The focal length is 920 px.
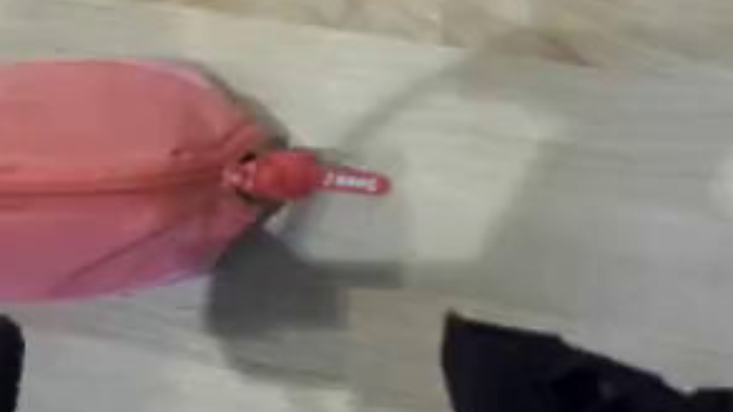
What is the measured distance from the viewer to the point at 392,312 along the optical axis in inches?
13.95

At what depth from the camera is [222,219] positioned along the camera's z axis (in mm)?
307

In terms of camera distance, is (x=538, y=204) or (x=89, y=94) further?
(x=538, y=204)

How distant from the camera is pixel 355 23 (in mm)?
349

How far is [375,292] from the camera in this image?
1.163ft

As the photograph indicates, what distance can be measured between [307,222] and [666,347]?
0.451 ft

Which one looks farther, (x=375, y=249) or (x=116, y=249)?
(x=375, y=249)

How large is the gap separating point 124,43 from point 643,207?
202 mm

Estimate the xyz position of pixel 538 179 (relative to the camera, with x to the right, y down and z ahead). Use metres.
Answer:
(0.061, -0.009, 0.348)

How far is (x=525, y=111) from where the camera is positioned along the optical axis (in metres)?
0.35

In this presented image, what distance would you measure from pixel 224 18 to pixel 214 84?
2.5cm

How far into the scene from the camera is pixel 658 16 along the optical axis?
13.46 inches

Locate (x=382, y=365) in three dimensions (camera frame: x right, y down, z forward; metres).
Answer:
(0.006, 0.062, 0.356)

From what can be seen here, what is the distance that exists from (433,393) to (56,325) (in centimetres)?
15.5

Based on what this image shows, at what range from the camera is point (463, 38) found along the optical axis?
13.65 inches

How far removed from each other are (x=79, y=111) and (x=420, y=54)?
12.7 cm

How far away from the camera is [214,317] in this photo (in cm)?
35.9

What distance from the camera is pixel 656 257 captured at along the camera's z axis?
13.63 inches

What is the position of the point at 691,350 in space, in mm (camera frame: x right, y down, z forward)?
(115, 52, 347)

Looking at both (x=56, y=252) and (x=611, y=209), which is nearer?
(x=56, y=252)

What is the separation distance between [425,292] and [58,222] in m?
0.14
